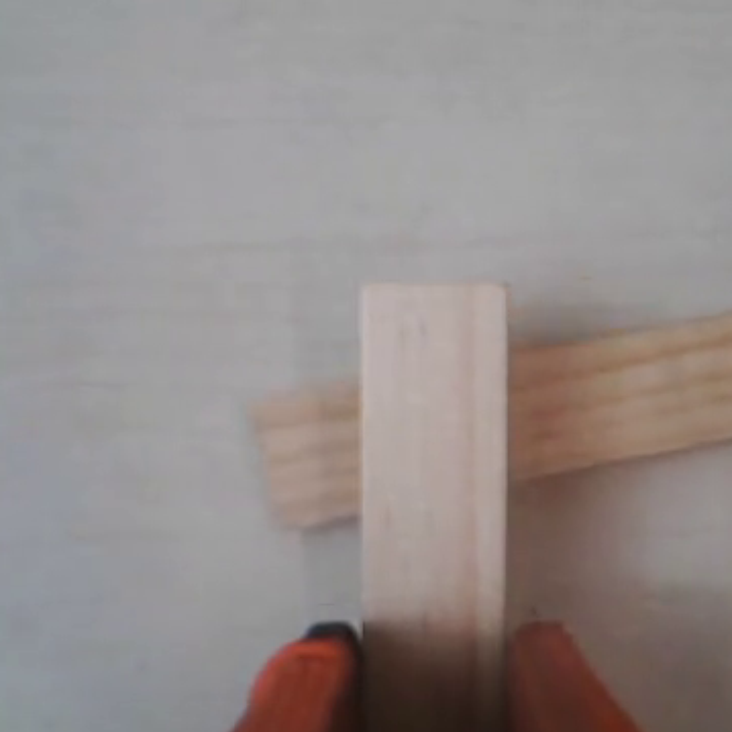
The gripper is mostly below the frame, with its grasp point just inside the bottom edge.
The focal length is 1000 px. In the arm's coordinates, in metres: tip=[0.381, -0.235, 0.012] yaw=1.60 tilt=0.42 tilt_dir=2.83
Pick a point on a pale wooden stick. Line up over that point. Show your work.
Pale wooden stick: pixel (433, 337)
Going straight down, the gripper lands at: (441, 697)
Gap right in the picture ≈ -0.003 m
Gap up in the picture ≈ 0.042 m
Picture right, in the arm's axes = (cos(yaw), sin(yaw)) = (cos(1.60), sin(1.60)) = (-0.029, 1.000)
Picture up, in the arm's axes = (-sin(yaw), cos(yaw)) = (-1.000, -0.029)
Move = gap right * picture right + gap up * picture up = -0.003 * (-0.029, 1.000) + 0.042 * (-1.000, -0.029) = (-0.042, -0.004) m
New position = tip + move = (0.381, -0.235) + (-0.042, -0.004) = (0.339, -0.239) m
Length of the move = sqrt((-0.042)^2 + (-0.004)^2) = 0.042 m
Lined up before the move (within 0.02 m)? 0.042 >= 0.02, so no
